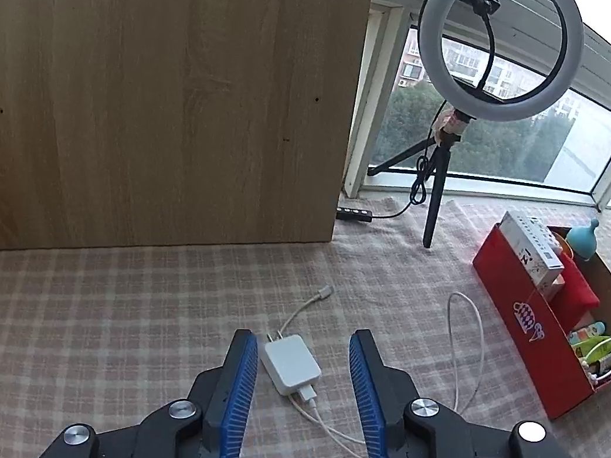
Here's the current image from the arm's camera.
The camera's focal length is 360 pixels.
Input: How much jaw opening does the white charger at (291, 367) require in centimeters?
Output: Just about 5.0 centimeters.
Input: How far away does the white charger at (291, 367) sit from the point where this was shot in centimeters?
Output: Around 35.3 centimeters.
